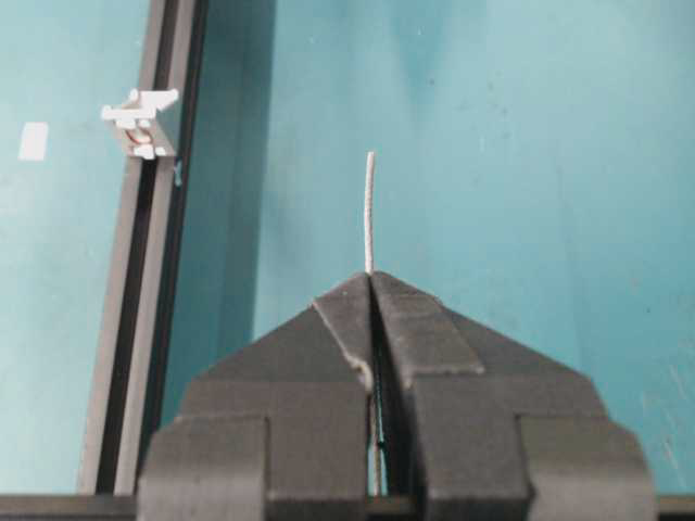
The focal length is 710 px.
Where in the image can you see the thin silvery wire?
(368, 212)

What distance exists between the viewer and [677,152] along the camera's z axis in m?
0.31

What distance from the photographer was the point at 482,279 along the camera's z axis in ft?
0.95

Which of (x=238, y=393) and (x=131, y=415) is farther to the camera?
(x=131, y=415)

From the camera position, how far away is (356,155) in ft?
1.03

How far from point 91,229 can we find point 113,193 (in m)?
0.02

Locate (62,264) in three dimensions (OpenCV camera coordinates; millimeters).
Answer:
(-119, -3, 300)

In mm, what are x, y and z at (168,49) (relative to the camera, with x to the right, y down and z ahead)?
(-73, -93, 294)

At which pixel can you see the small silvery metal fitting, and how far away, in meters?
[144,121], 0.251 meters

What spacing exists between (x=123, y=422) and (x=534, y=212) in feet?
0.60

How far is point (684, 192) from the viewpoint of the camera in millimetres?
299

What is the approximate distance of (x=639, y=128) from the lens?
311 millimetres

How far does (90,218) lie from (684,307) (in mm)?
250

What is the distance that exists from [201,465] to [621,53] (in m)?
0.32

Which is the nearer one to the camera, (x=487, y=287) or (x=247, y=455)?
(x=247, y=455)

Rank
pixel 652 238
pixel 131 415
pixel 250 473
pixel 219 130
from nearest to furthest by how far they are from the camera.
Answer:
pixel 250 473, pixel 131 415, pixel 652 238, pixel 219 130

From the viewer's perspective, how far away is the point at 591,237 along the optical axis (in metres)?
0.29

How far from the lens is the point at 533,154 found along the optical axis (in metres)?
0.31

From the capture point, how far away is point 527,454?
72 millimetres
